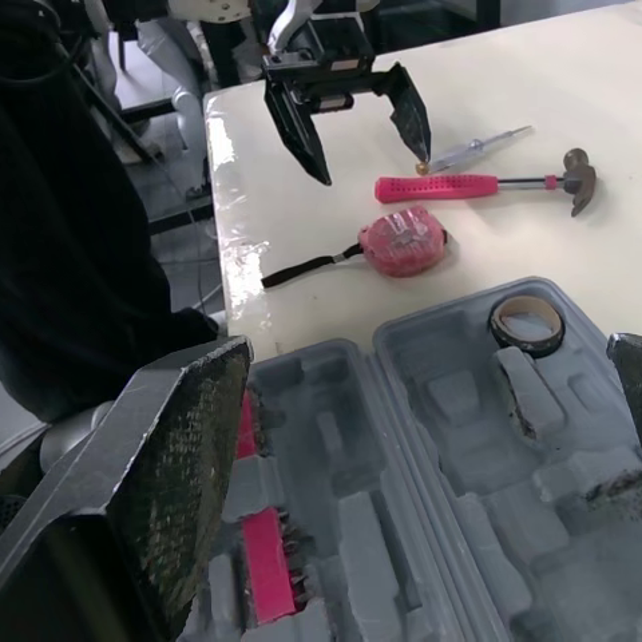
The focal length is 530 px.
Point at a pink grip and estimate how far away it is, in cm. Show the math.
Pixel: (464, 186)
Endpoints: (375, 191), (497, 185)
Apparent size = √((497 − 375)² + (191 − 185)²) = 122 px
Actual size ≈ 10.0 cm
Depth = focal length × actual size ÷ apparent size = 530 × 10.0 ÷ 122 = 43.4 cm
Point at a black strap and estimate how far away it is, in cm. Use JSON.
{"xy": [280, 277], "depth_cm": 38.2}
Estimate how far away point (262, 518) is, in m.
0.236
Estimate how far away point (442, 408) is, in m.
0.278
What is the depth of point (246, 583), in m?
0.223
